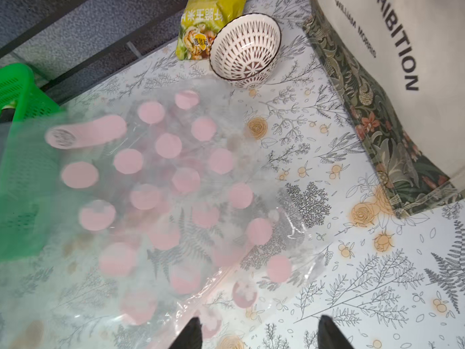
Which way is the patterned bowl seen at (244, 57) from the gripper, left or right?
Left for the patterned bowl.
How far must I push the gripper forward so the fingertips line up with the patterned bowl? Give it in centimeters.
Close to 38.7 centimetres.
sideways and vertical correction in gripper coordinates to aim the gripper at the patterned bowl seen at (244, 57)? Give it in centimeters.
Move the gripper 2.6 centimetres left and 12.1 centimetres up.
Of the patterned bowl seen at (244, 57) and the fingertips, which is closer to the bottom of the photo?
The fingertips are nearer the bottom of the photo than the patterned bowl seen at (244, 57).
